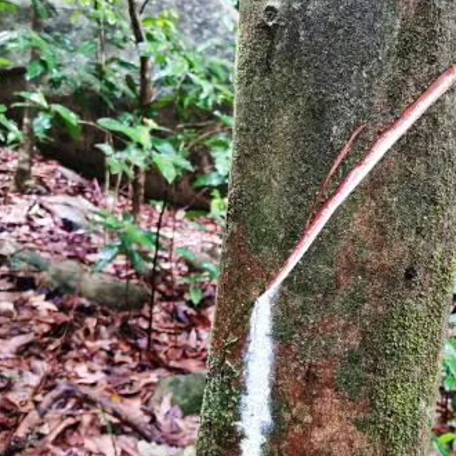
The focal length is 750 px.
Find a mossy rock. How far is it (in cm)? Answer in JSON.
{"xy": [183, 391], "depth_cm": 203.1}
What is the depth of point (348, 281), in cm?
89.9
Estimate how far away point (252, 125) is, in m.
0.921
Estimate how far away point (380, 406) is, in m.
0.928
